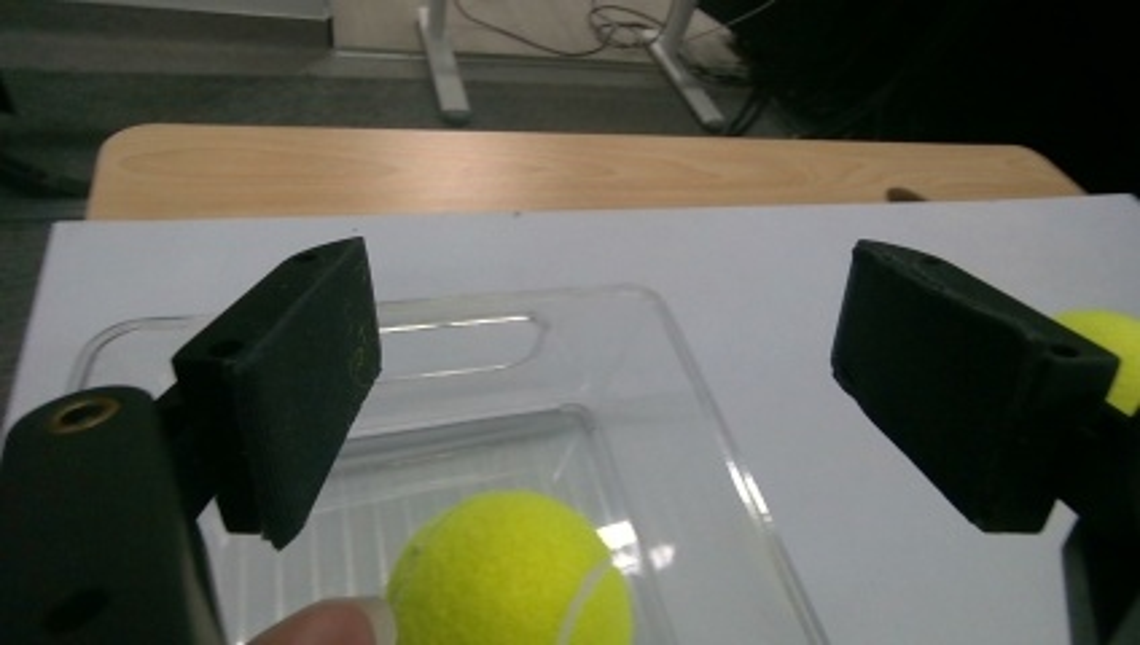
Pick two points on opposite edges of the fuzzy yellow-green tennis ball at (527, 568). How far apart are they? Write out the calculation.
Physical size ≈ 5.4 cm
Endpoints: (396, 568), (614, 568)
Size in pixels = 614 − 396 = 218 px
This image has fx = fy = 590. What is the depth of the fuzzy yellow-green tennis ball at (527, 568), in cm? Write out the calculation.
Distance = focal length × physical size ÷ size in pixels = 590 × 5.4 ÷ 218 = 14.6 cm
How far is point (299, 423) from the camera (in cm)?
7.7
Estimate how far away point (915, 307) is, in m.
0.09
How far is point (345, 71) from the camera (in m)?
1.52
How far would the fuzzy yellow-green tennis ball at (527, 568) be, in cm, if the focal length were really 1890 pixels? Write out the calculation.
Distance = focal length × physical size ÷ size in pixels = 1890 × 5.4 ÷ 218 = 46.8 cm
